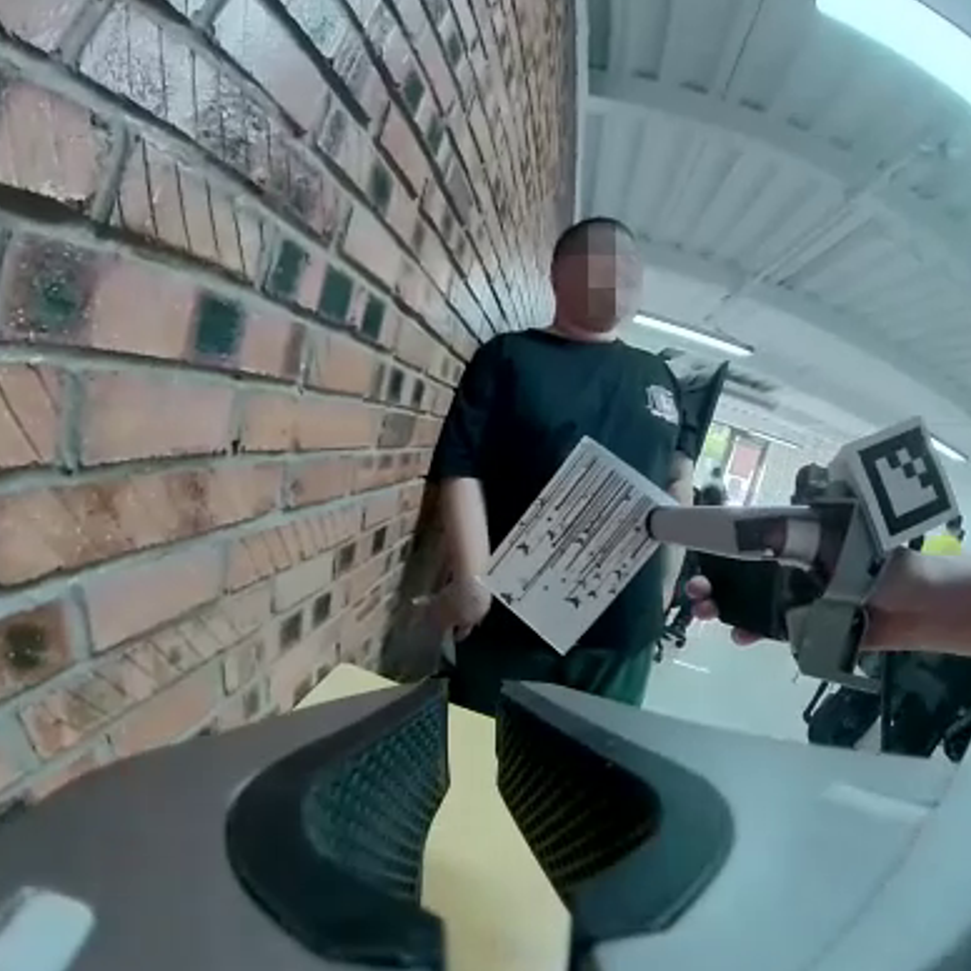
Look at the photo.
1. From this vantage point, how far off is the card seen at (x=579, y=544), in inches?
10.5 inches.
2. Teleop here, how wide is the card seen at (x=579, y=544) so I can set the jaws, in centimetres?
8.9 centimetres.
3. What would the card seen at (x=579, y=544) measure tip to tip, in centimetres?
13.4 centimetres.
